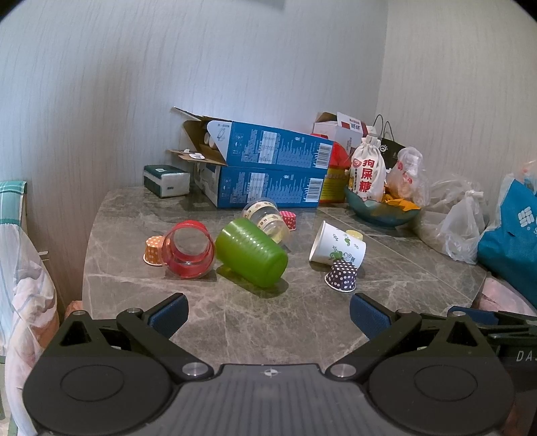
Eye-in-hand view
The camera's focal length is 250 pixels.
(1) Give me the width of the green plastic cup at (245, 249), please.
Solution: 6.4cm
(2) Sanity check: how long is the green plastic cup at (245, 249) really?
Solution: 9.9cm
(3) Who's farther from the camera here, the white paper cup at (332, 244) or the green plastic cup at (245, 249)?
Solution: The white paper cup
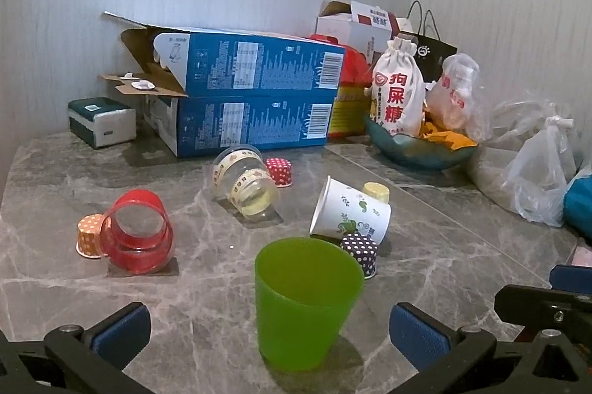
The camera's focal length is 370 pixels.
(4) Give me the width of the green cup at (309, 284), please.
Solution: 6.4cm
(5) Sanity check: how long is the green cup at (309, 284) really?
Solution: 10.1cm
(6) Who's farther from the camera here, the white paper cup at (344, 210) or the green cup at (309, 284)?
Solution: The white paper cup
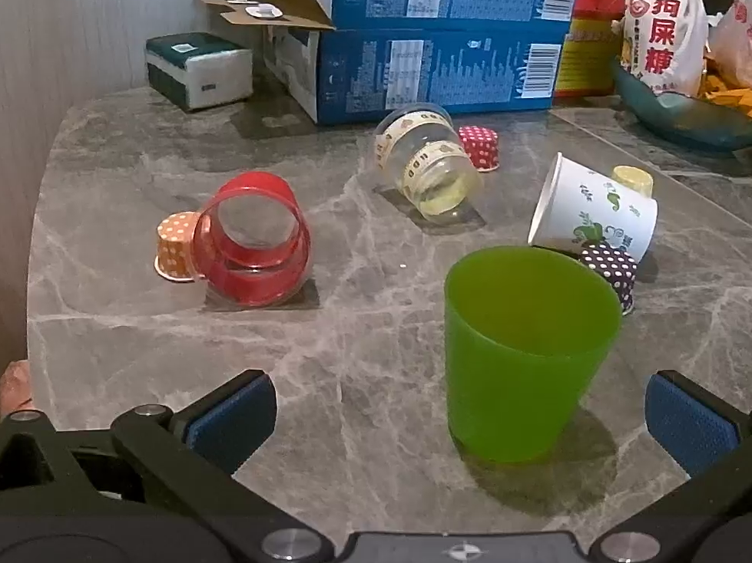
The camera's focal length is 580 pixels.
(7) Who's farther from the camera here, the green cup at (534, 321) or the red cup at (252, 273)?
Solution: The red cup
